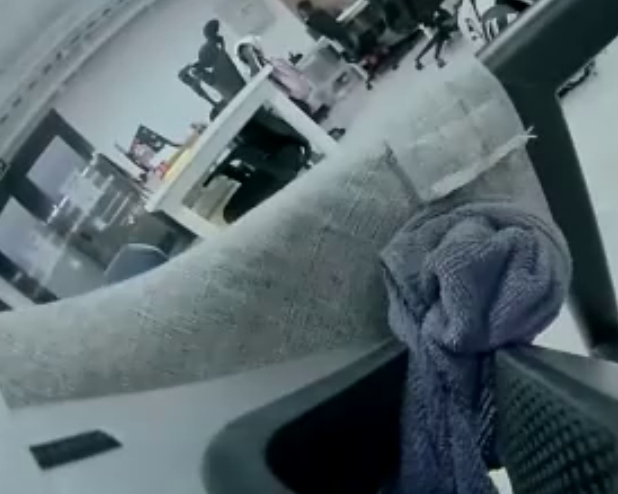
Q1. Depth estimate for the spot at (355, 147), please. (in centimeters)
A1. 13.3 cm

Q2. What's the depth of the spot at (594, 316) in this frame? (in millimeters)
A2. 190 mm

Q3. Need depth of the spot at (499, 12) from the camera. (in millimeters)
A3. 806 mm

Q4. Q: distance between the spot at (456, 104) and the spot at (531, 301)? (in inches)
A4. 3.2 in

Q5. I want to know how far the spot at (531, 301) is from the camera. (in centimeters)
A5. 7.7 cm

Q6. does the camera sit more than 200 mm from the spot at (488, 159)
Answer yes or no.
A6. No

